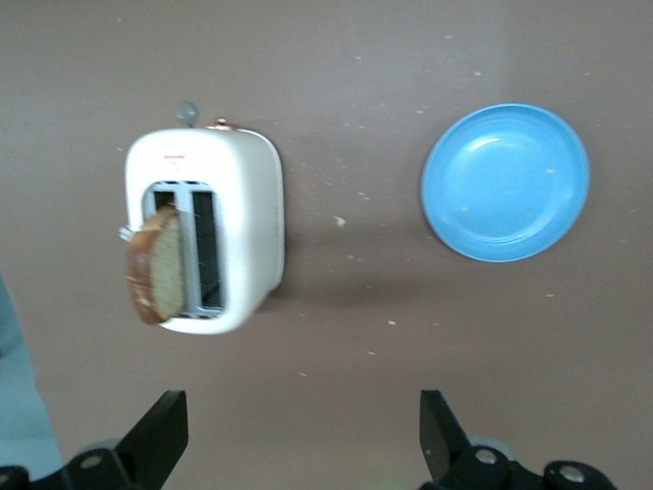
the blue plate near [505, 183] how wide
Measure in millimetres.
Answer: 202 mm.
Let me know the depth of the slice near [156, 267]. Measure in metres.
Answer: 0.368 m.
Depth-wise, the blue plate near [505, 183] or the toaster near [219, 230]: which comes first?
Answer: The toaster.
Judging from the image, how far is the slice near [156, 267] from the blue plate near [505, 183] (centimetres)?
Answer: 42.6 cm.
